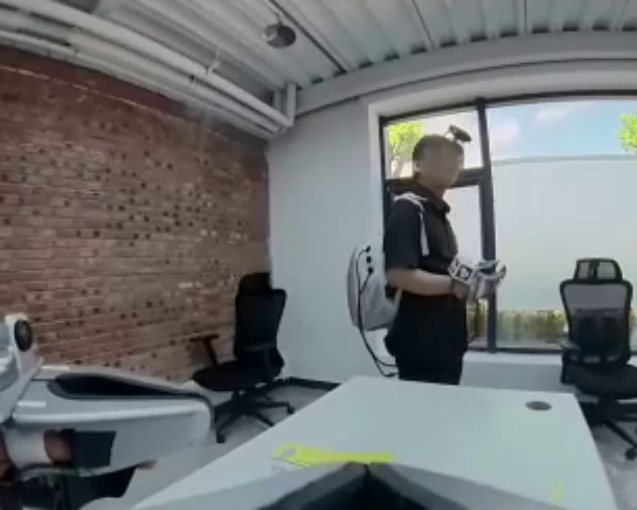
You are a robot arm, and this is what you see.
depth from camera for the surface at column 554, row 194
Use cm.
approx. 209.8 cm
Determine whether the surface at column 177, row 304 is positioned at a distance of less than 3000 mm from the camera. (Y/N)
Y
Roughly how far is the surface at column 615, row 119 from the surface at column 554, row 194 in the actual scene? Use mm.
approx. 860 mm
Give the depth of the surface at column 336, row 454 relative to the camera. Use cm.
approx. 45.1 cm
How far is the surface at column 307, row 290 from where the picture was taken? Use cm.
approx. 295.7 cm
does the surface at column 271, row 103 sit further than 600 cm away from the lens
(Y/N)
N
